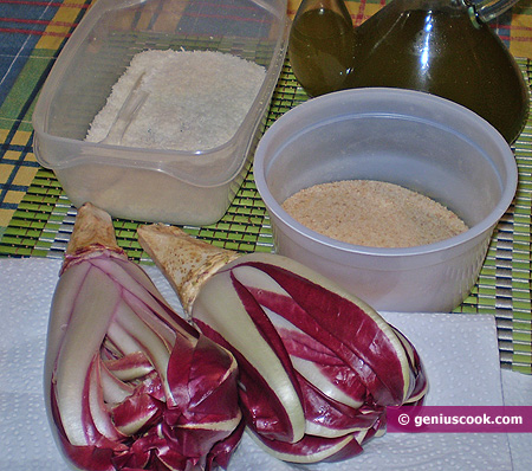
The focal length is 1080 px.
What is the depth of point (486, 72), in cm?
53.0
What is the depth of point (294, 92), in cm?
61.3
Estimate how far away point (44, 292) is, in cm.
50.2
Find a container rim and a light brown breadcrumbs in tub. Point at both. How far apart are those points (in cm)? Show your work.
Container rim: at (384, 97), depth: about 51.7 cm
Light brown breadcrumbs in tub: at (372, 213), depth: about 51.9 cm
Gap in the image plane: about 5.5 cm
Depth gap = 51.9 - 51.7 = 0.2 cm
Total distance = sqrt(gap in the image plane^2 + depth gap^2) = sqrt(5.5^2 + 0.2^2) = 5.5 cm
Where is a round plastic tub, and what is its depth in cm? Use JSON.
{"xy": [394, 157], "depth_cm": 53.6}
